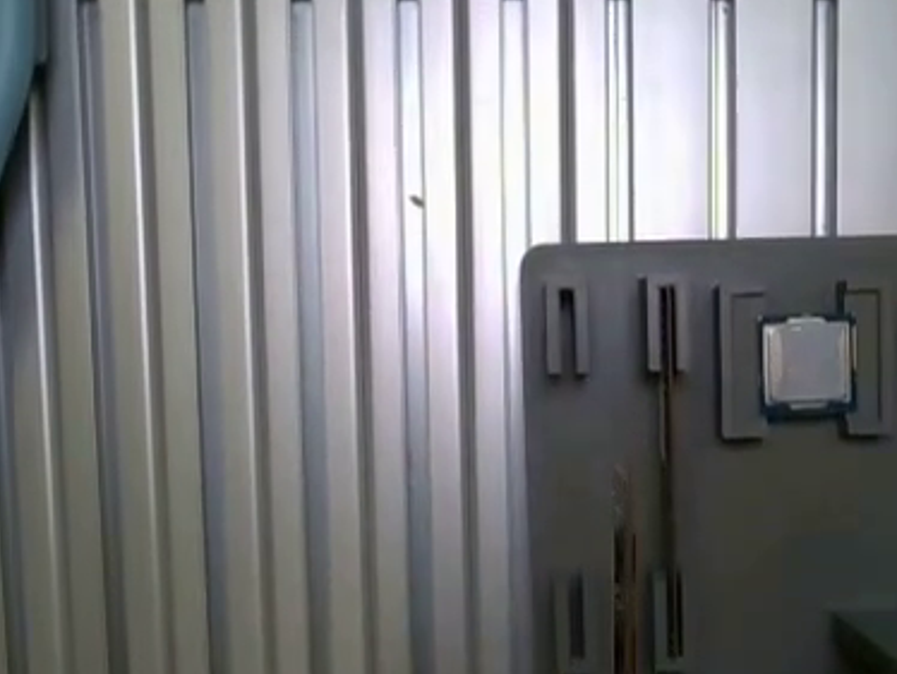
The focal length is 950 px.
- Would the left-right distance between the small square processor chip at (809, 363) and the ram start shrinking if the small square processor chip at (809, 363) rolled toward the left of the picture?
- Yes
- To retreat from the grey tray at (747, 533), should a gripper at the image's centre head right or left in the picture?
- Left
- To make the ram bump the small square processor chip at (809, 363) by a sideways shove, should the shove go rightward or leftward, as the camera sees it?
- Rightward
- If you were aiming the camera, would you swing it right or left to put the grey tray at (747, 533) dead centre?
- Right
